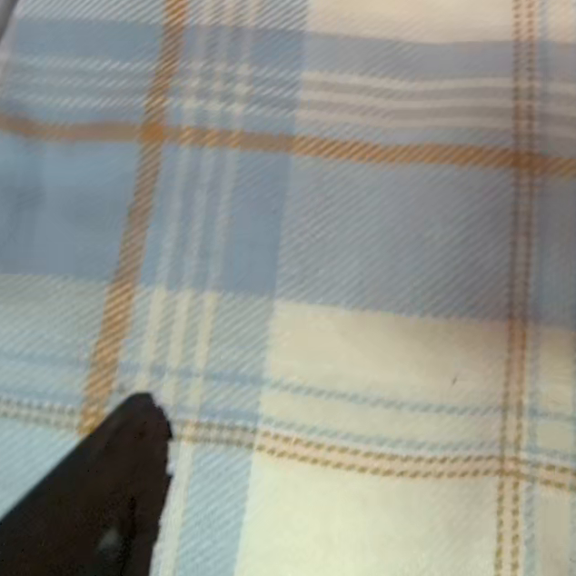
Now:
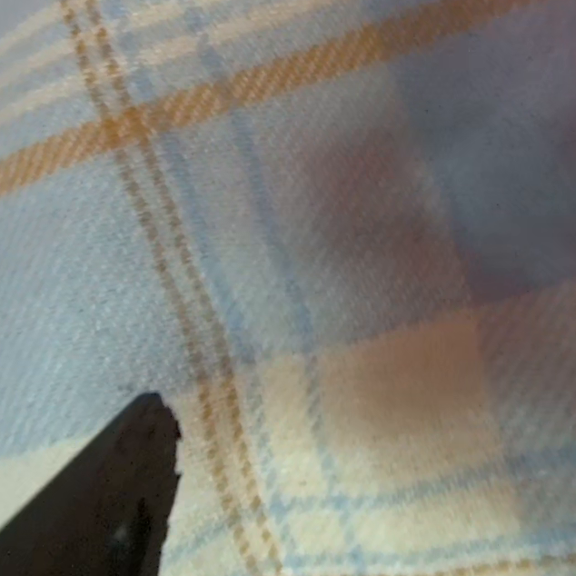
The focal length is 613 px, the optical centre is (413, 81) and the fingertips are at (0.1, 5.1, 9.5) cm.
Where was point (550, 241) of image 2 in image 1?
out of view
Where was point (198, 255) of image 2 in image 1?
[536, 247]
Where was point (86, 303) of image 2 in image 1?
[471, 245]
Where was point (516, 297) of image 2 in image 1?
out of view
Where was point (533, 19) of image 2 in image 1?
out of view
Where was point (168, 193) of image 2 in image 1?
[532, 206]
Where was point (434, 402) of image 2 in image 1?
out of view
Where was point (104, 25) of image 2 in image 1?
[533, 102]
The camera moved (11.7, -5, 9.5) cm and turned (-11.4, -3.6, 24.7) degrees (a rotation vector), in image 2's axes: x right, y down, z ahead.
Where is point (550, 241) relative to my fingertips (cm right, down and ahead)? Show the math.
Same point in image 1: out of view, so can't triangulate
Depth: about 13.1 cm
Right of the camera: about 2.9 cm
Down from the camera: about 3.2 cm
Offset = (right, down, depth) - fingertips = (2.9, 3.2, 13.1) - (0.1, 5.1, 9.5) = (2.8, -1.9, 3.6) cm
Between the fingers? no
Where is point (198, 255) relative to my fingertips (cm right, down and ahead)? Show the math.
Same point in image 1: (536, 247)
Lens distortion: small
With the camera's turn undone = (536, 247) rotated by (11.4, 3.6, -24.7) degrees = (604, 53)
Disparity in x = 604 - 198 = 406 px
Pixels from centre = 604 - 413 = 191 px
Depth = (focal length * move right - pixels from centre * move ahead) / disparity = (613 * 11.7 - 191 * 9.5) / 406 = (7172.1 - 1814.5) / 406 = 5357.6 / 406 = 13.2 cm
Right of the camera: about -4.6 cm
Down from the camera: about 3.5 cm
Offset = (right, down, depth) - fingertips = (-4.6, 3.5, 13.2) - (0.1, 5.1, 9.5) = (-4.7, -1.6, 3.7) cm
Between the fingers? no
